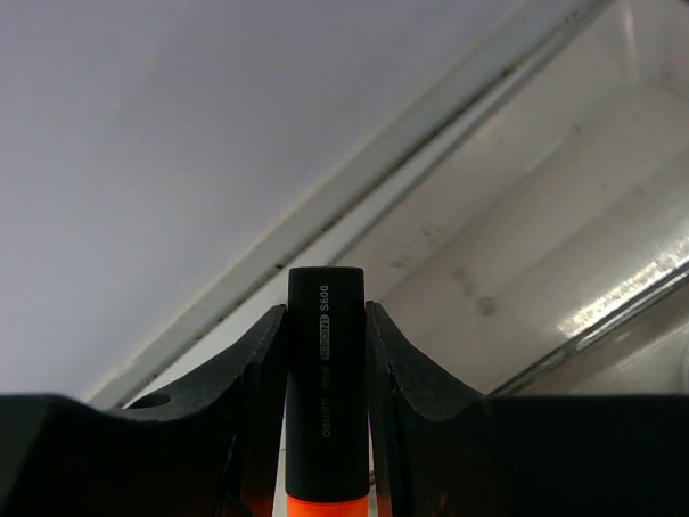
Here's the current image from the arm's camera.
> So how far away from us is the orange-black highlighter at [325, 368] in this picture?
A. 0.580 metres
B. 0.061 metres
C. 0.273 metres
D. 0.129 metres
D
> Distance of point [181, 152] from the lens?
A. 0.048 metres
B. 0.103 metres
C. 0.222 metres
C
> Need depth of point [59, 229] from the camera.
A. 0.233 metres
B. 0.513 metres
A
